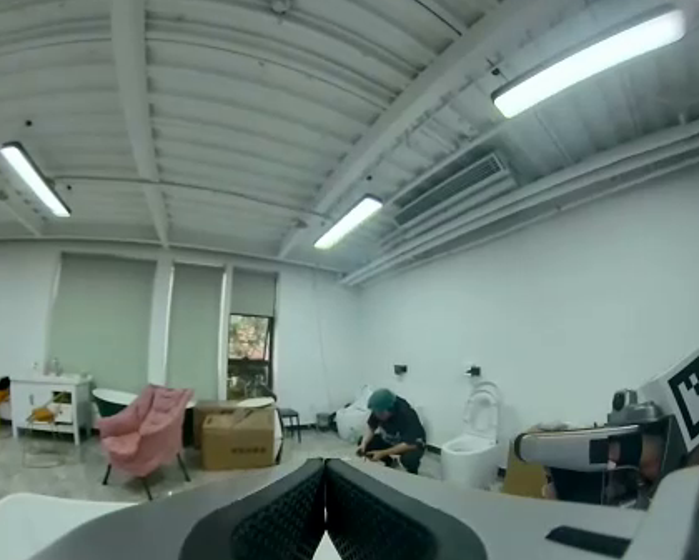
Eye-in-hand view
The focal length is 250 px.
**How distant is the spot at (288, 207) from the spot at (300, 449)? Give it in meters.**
Estimated: 2.893 meters.

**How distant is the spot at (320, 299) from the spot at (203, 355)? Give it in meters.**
Estimated: 2.150 meters.

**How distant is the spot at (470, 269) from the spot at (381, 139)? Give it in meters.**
Estimated: 1.841 meters.

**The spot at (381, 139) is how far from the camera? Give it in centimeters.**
About 181.2 centimeters from the camera.

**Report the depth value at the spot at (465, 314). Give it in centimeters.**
About 285.9 centimeters from the camera.

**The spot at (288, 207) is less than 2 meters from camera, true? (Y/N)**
N.

